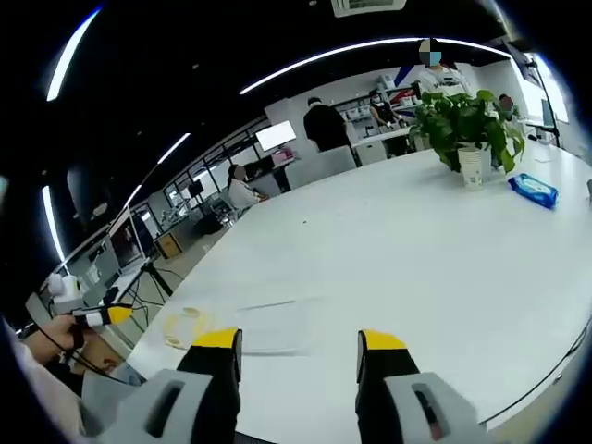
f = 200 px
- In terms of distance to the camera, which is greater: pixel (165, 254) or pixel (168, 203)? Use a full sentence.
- Depth comparison of pixel (165, 254) and pixel (168, 203): the farther is pixel (168, 203).
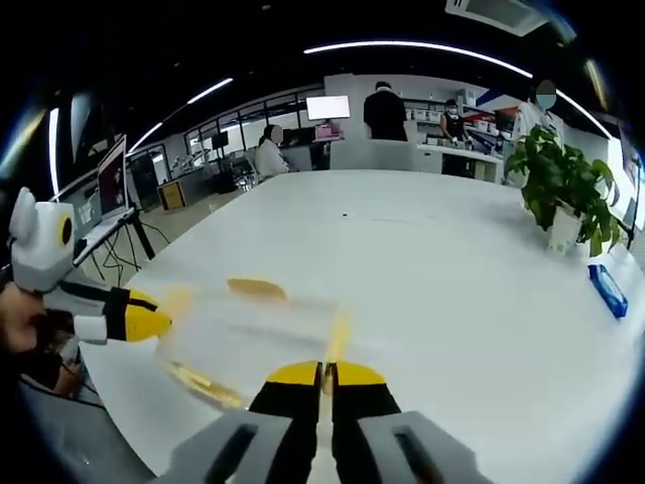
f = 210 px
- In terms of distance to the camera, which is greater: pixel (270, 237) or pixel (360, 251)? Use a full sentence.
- Depth comparison of pixel (270, 237) and pixel (360, 251): the farther is pixel (270, 237).
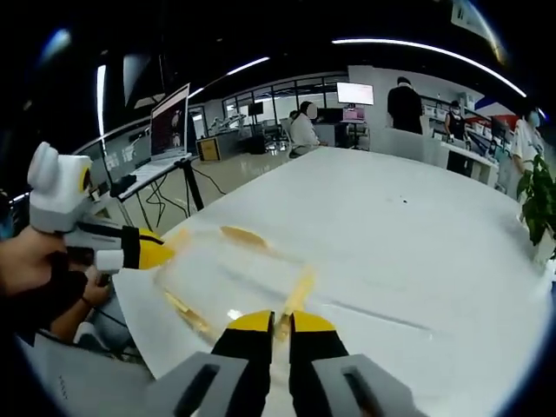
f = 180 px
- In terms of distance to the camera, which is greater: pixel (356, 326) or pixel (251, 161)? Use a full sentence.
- Depth comparison of pixel (356, 326) and pixel (251, 161): the farther is pixel (251, 161).
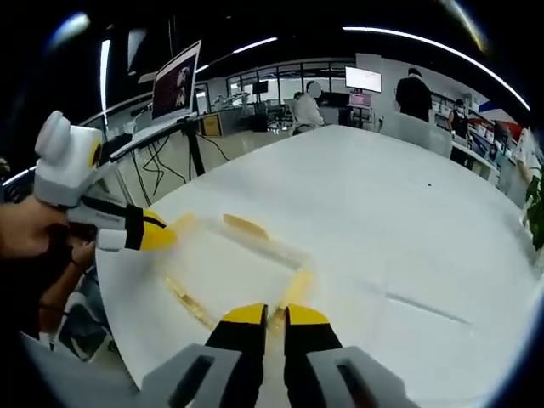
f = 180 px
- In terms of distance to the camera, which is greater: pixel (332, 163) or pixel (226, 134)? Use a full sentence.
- Depth comparison of pixel (332, 163) and pixel (226, 134): the farther is pixel (226, 134).
